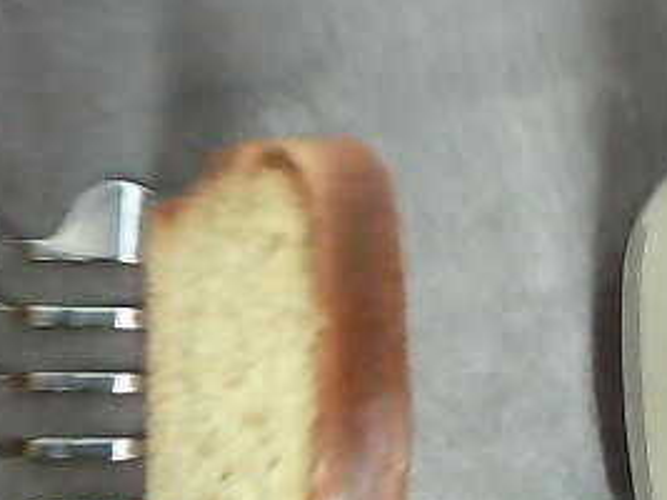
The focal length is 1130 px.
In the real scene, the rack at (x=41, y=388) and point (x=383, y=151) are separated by 128 mm, point to point.
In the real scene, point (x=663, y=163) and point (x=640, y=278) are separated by 57 mm, point to point.
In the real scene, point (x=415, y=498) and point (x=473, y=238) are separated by 84 mm, point to point.
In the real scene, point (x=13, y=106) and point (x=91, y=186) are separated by 32 mm, point to point.
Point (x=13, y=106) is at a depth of 339 mm.
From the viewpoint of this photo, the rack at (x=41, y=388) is 324 mm away.
